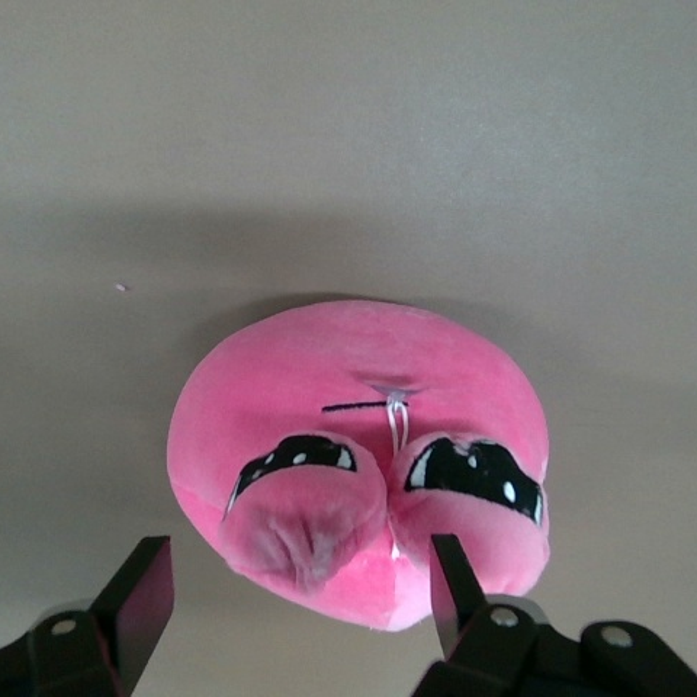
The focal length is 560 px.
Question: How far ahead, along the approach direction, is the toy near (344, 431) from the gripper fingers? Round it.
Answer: 6 cm.

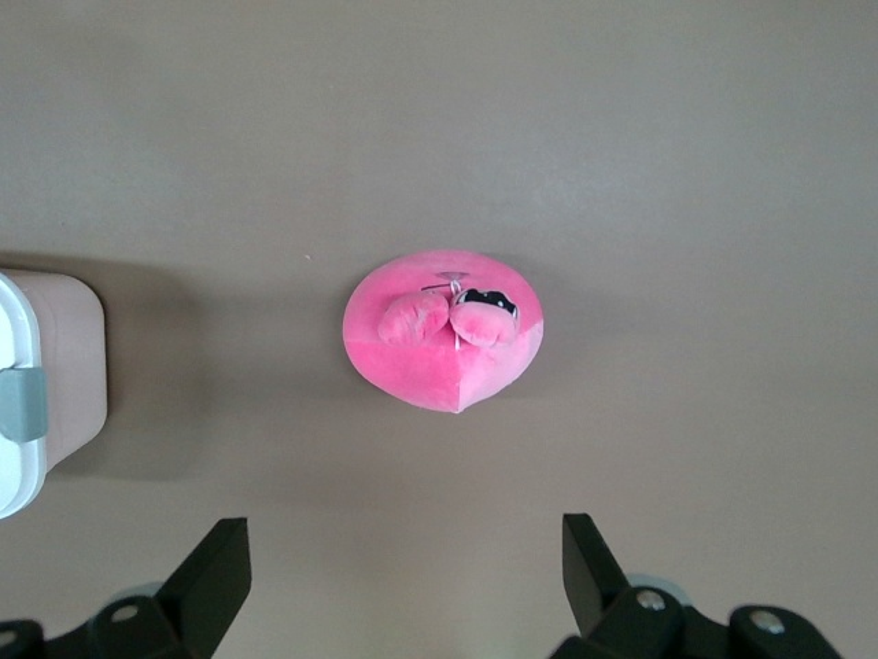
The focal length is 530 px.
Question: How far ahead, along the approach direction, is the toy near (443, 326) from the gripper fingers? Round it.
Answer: 24 cm.

